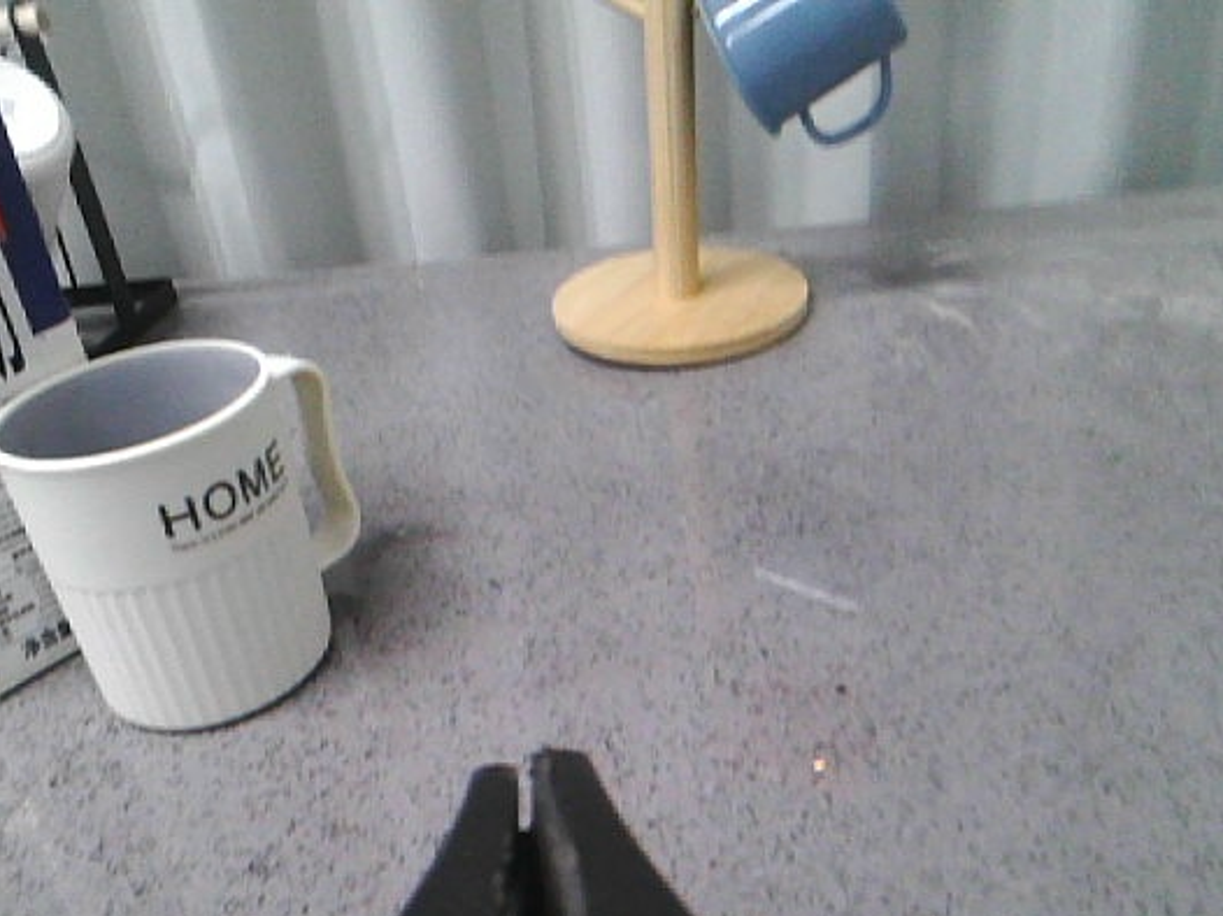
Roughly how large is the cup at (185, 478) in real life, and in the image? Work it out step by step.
Real size ≈ 12.1 cm
Edges: (125, 351), (286, 692)
Apparent size = √((286 - 125)² + (692 - 351)²) = 377 px
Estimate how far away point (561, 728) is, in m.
0.331
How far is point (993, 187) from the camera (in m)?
0.697
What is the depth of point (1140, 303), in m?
0.523
